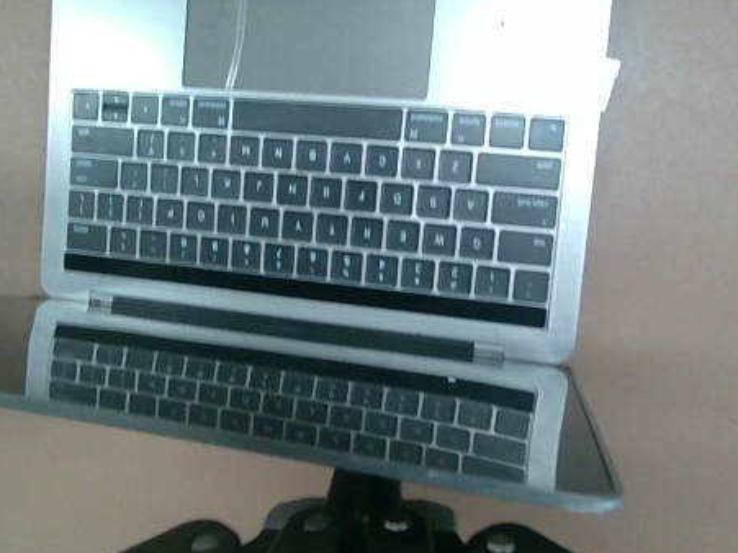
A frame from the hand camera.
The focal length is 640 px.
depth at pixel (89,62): 361 mm
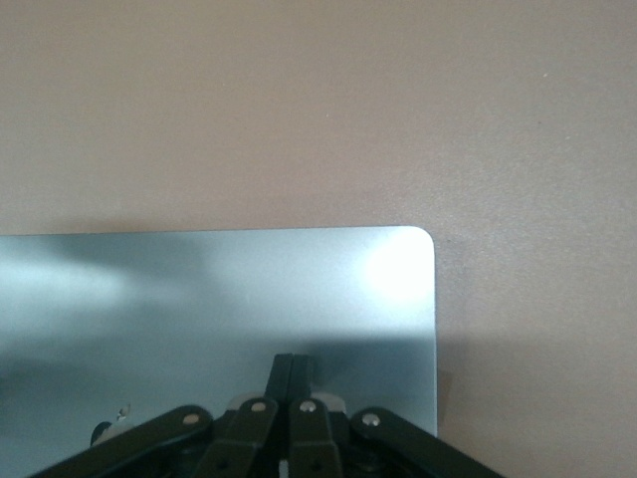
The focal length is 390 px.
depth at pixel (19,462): 206 mm
